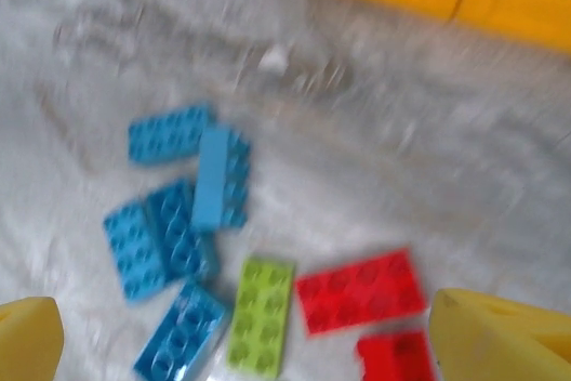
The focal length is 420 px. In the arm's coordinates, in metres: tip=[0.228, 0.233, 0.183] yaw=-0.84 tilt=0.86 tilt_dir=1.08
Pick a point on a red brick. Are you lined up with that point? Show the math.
Red brick: at (360, 292)
Where the gripper would land, going straight down: (350, 306)
Offset right in the picture ≈ 0.006 m
Offset up in the picture ≈ 0.007 m
Picture right, in the arm's axes = (cos(yaw), sin(yaw)) = (cos(-0.84), sin(-0.84)) = (0.667, -0.745)
Picture up, in the arm's axes = (-sin(yaw), cos(yaw)) = (0.745, 0.667)
Move = offset right × picture right + offset up × picture up = 0.006 × (0.667, -0.745) + 0.007 × (0.745, 0.667) = (0.009, 0.000) m
Goal = tip + move = (0.228, 0.233) + (0.009, 0.000) = (0.237, 0.233) m
Distance to move = √(0.009² + 0.000²) = 0.009 m
Lined up (within 0.02 m)? 0.009 < 0.02, so yes
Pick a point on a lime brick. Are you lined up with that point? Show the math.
Lime brick: at (261, 316)
Where the gripper would land, going straight down: (350, 306)
Offset right in the picture ≈ -0.054 m
Offset up in the picture ≈ -0.004 m
Picture right, in the arm's axes = (cos(yaw), sin(yaw)) = (cos(-0.84), sin(-0.84)) = (0.667, -0.745)
Picture up, in the arm's axes = (-sin(yaw), cos(yaw)) = (0.745, 0.667)
Move = offset right × picture right + offset up × picture up = -0.054 × (0.667, -0.745) + (-0.004) × (0.745, 0.667) = (-0.039, 0.038) m
Goal = tip + move = (0.228, 0.233) + (-0.039, 0.038) = (0.189, 0.271) m
Distance to move = √((-0.039)² + 0.038²) = 0.054 m
Lined up (within 0.02 m)? 0.054 ≥ 0.02, so no
